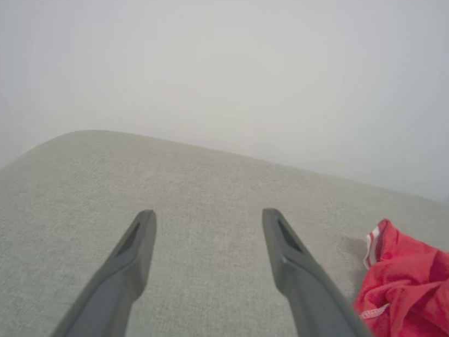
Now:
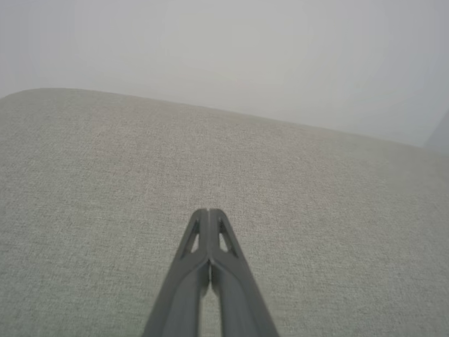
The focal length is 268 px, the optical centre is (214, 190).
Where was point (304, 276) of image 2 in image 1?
hidden
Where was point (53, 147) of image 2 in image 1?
[108, 189]
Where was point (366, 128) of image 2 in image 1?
[389, 179]
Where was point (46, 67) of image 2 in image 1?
[93, 109]
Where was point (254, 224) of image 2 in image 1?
hidden
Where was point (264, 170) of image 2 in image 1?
[295, 221]
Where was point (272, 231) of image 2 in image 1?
hidden
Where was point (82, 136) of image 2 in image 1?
[132, 180]
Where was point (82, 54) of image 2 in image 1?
[127, 100]
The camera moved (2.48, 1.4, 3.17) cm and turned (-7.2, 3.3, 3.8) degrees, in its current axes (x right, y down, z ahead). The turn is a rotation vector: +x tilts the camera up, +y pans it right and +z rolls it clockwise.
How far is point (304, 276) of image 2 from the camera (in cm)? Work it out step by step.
In image 1: hidden, so can't triangulate
Estimated depth ~ 21.7 cm
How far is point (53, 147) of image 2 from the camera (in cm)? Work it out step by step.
In image 1: (108, 189)
Lens distortion: small
Corrected for the turn = (108, 189) rotated by (7.2, -3.3, -3.8) degrees = (88, 163)
Disparity in x = 88 - 53 = 35 px
Pixels from centre = 88 - 214 = -126 px
Depth = (focal length * move right - pixels from centre * move ahead) / disparity = (268 * 2.48 - (-126) * 3.17) / 35 = (664.64 - (-399.42)) / 35 = 1064.06 / 35 = 30.4 cm
